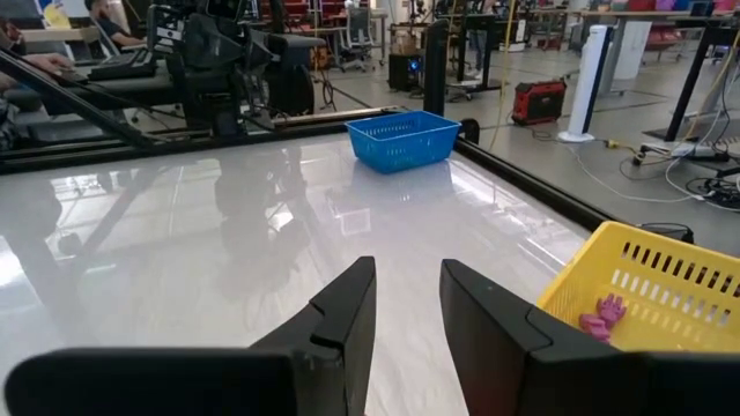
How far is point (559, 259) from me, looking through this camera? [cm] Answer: 42.8 centimetres.
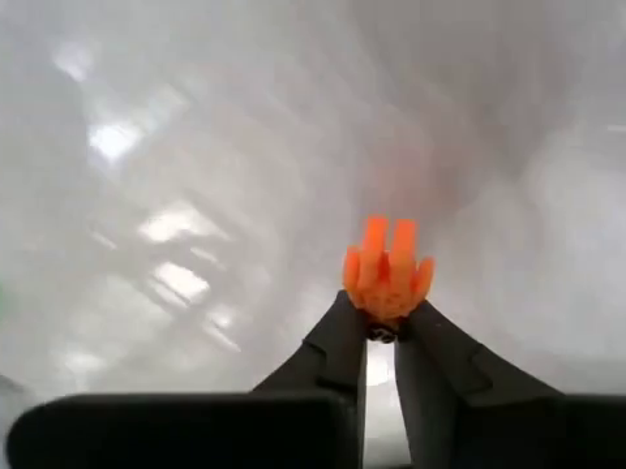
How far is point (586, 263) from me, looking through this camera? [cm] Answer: 11.6 centimetres.
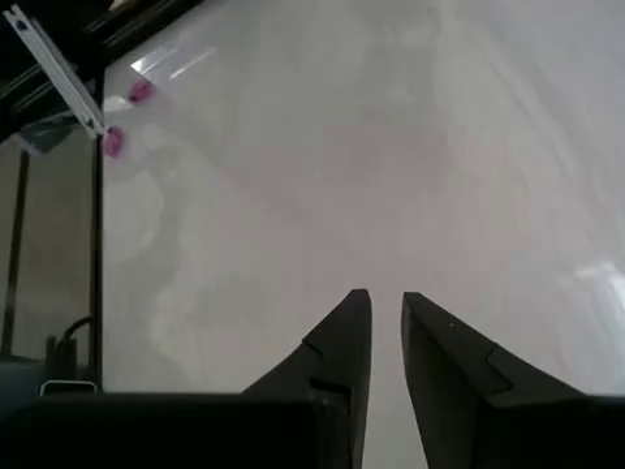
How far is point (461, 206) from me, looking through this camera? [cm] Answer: 27.1 centimetres.
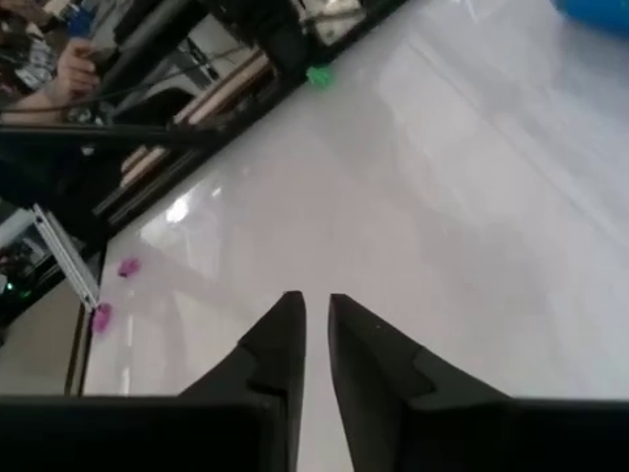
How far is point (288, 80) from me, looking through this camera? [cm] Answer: 46.4 centimetres.
